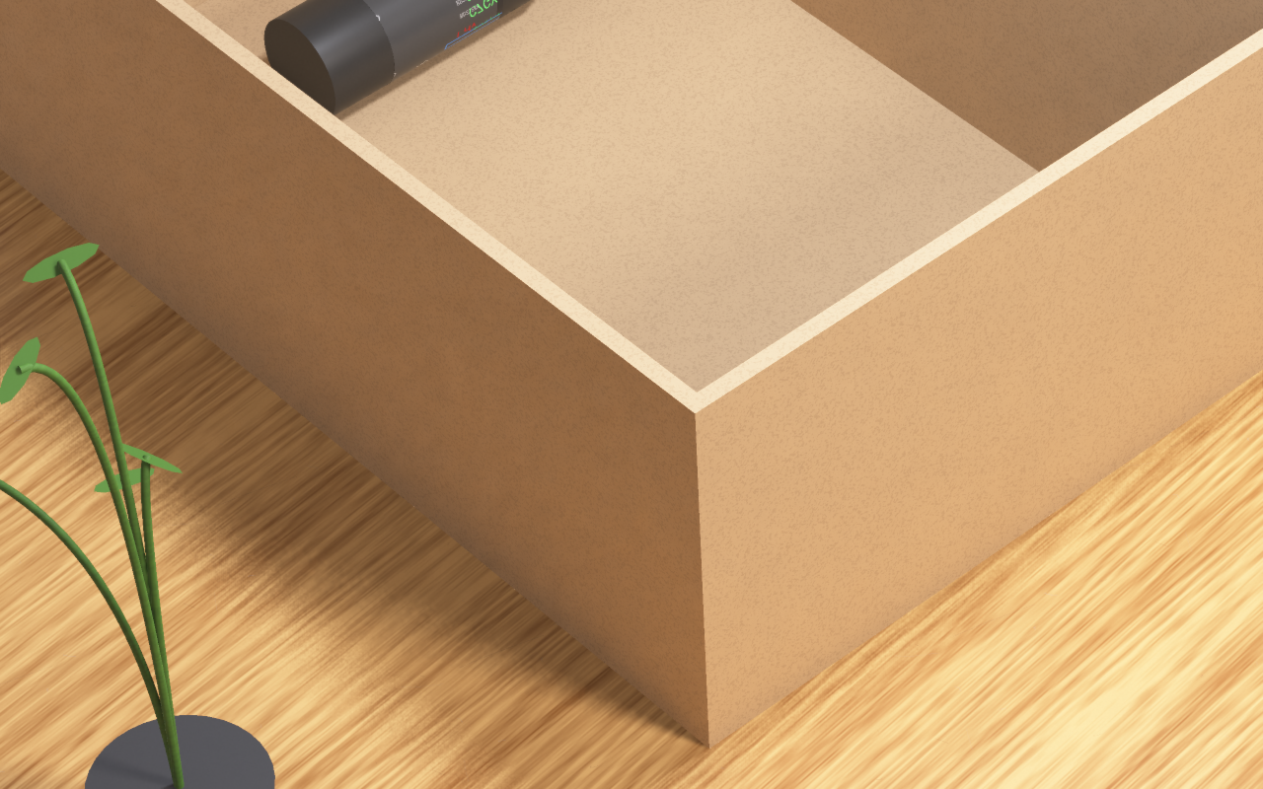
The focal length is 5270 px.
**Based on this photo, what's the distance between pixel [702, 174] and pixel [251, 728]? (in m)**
0.44

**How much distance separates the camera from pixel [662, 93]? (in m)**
2.79

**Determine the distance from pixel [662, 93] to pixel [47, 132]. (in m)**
0.33

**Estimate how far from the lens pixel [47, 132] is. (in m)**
2.70

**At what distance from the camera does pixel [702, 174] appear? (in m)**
2.74

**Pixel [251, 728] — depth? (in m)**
2.48

